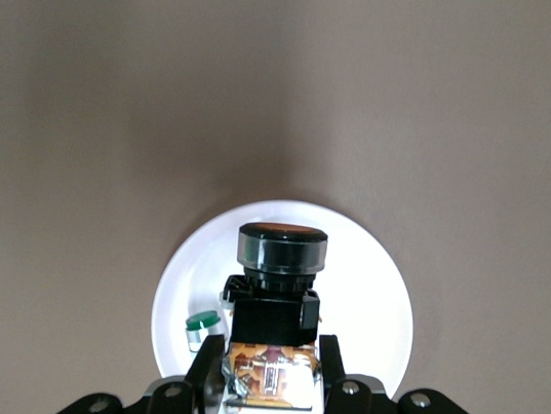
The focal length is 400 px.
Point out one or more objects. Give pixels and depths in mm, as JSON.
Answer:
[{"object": "plate", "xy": [375, 293], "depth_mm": 285}, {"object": "switch", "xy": [277, 284], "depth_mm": 145}]

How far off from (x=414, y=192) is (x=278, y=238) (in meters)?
0.175

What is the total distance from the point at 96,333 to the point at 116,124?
0.158 m

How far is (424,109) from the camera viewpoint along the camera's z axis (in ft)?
0.923

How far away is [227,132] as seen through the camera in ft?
0.955

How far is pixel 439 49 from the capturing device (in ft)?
0.913

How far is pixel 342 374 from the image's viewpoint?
12.5 cm

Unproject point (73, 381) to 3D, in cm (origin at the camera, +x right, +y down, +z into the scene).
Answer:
(-15.5, 13.4, 31.0)

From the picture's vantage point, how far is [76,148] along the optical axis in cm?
29.9

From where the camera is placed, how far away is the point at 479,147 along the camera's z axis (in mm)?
281

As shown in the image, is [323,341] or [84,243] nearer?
[323,341]

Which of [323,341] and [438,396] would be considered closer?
[438,396]

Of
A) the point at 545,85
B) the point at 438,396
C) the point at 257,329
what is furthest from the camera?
the point at 545,85

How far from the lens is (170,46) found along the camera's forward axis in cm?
29.0

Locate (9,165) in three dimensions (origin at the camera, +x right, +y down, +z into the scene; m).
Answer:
(-0.196, -0.030, 0.303)

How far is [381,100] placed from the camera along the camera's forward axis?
0.928ft

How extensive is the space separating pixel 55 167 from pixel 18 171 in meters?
0.028

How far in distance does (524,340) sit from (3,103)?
42.6 cm
